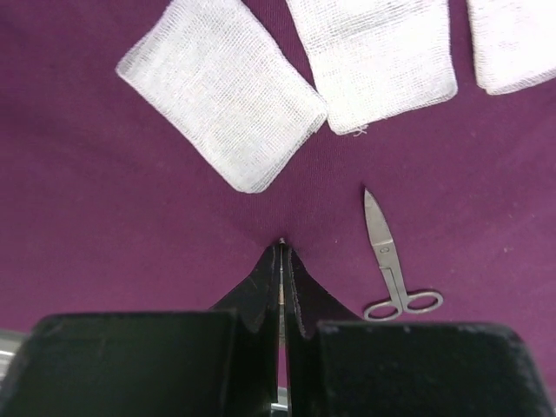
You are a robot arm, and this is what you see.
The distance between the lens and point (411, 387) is three centimetres.
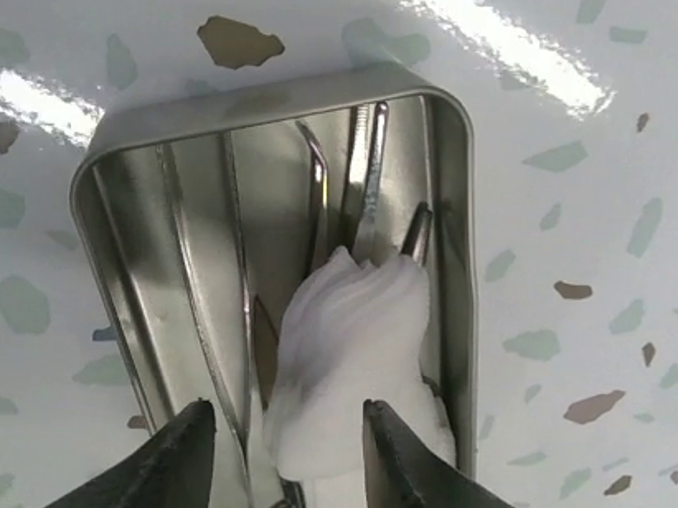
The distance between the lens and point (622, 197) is nineteen centimetres.
